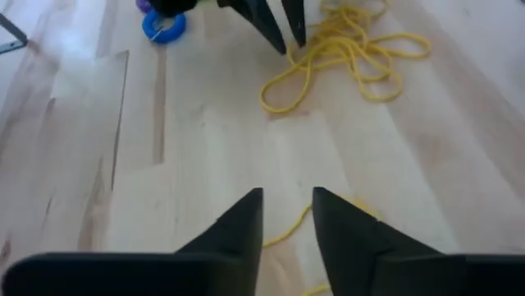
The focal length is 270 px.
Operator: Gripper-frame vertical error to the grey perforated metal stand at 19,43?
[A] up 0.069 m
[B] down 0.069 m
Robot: [A]
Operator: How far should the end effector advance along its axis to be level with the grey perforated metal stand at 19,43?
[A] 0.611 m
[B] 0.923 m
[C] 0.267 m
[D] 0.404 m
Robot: [C]
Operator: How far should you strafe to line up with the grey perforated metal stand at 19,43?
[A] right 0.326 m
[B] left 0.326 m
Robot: [B]
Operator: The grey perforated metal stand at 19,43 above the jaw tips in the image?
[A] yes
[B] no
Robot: [A]
